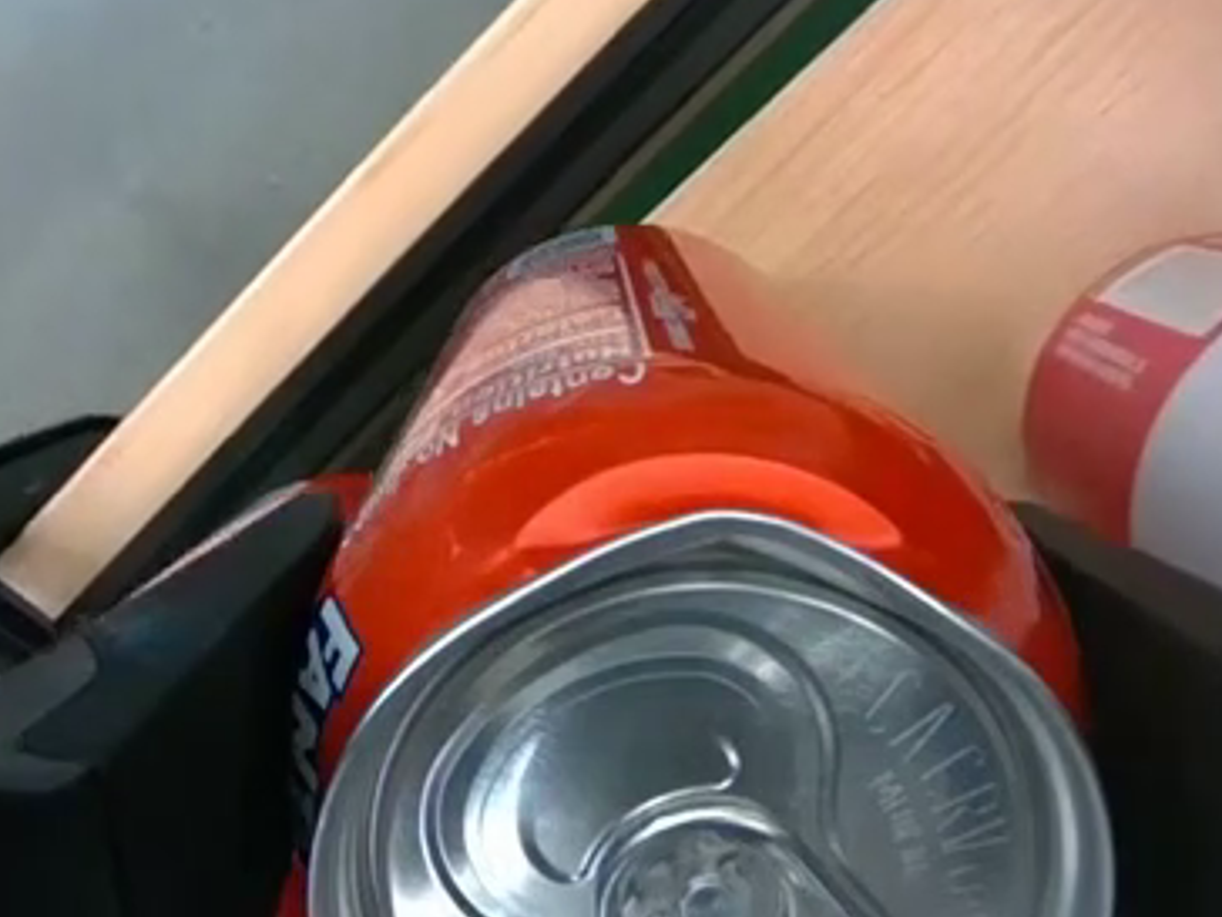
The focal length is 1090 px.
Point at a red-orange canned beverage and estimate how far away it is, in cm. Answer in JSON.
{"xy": [683, 727], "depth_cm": 7.4}
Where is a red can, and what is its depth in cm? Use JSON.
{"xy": [639, 401], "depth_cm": 8.3}
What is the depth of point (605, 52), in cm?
22.4
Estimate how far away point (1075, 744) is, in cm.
7.3
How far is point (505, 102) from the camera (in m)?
0.234
